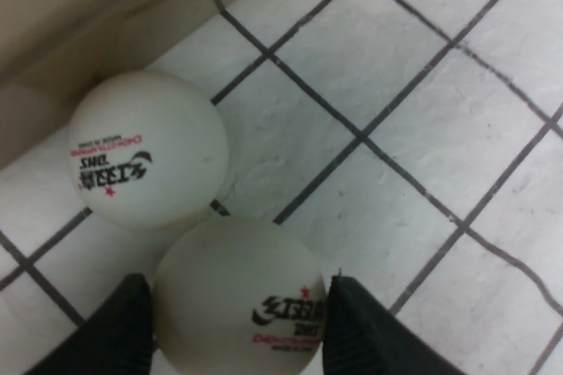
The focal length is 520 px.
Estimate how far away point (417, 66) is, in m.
0.169
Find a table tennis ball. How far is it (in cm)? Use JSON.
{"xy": [240, 291], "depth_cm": 10.5}
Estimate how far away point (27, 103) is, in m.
0.123
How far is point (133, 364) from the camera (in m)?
0.098
